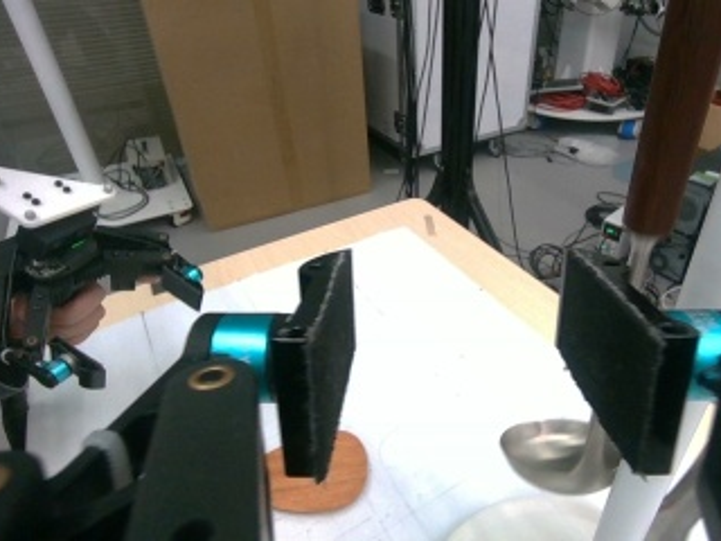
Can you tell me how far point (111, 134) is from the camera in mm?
2519

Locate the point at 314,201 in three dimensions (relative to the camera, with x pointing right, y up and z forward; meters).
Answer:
(-0.202, 0.312, 2.253)

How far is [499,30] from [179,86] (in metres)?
1.478

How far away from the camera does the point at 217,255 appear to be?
1966mm

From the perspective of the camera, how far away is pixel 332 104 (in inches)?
81.05

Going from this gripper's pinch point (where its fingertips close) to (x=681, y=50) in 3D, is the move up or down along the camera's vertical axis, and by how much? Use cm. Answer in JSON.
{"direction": "up", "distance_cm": 6.6}

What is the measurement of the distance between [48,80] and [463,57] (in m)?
1.552

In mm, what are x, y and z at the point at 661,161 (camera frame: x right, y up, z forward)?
(92, 33, 140)

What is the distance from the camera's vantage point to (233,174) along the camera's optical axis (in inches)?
80.21

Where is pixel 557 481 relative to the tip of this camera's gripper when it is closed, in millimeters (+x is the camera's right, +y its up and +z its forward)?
(83, -103, 134)

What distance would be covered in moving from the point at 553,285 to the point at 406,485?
4.653 feet

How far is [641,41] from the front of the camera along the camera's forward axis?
9.819 ft

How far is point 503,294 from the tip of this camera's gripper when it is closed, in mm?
550

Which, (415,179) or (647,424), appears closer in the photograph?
(647,424)

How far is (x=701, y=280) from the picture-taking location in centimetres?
12.8

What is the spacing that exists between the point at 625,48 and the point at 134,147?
118.61 inches

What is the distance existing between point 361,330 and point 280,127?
1.610 meters

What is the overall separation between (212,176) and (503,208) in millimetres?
1239

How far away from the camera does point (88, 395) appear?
1.774 ft

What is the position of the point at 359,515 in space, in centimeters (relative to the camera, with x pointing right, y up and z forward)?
(0.0, -19.9, 40.0)

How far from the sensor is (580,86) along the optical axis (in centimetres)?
277.5

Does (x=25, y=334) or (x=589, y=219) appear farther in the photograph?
(x=589, y=219)

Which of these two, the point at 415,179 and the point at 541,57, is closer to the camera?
the point at 415,179

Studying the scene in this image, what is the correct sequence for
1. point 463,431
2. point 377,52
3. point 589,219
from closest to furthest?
point 463,431 < point 589,219 < point 377,52

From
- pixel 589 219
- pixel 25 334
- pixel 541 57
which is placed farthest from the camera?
pixel 541 57

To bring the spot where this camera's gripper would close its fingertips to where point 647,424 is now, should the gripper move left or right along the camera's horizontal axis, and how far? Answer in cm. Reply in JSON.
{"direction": "right", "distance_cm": 2.3}

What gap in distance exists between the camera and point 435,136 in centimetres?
232.5
